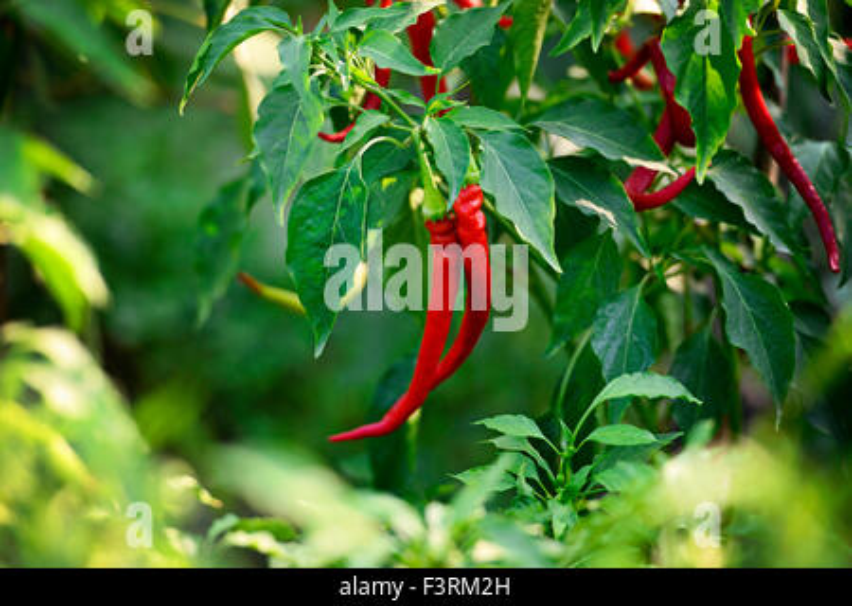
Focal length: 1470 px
the point at (436, 311) observed depth: 65 cm.
3D distance between the point at (436, 311) and the long red chili pepper at pixel (784, 152): 18 cm.
depth to the cluster of red chili peppers at pixel (440, 307): 65 cm.
the pointed green leaf at pixel (758, 322) distance from lens: 67 cm.
point-to-point distance the pointed green leaf at pixel (758, 322)–the cluster of red chili peppers at pixel (440, 307): 15 cm.
estimated depth of the green leaf at pixel (319, 233): 61 cm.
the long red chili pepper at pixel (784, 152) depth (from camera): 69 cm.
